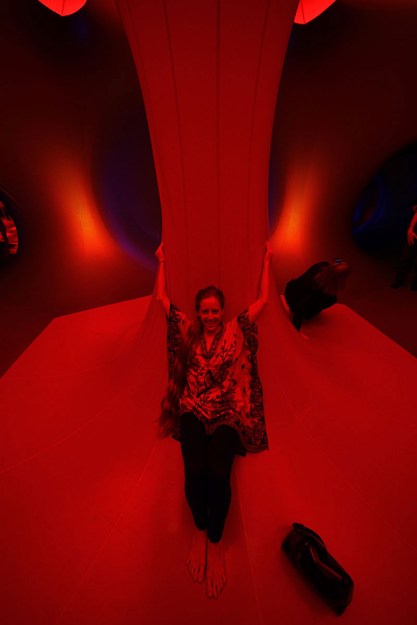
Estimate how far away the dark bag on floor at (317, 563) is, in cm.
86.0
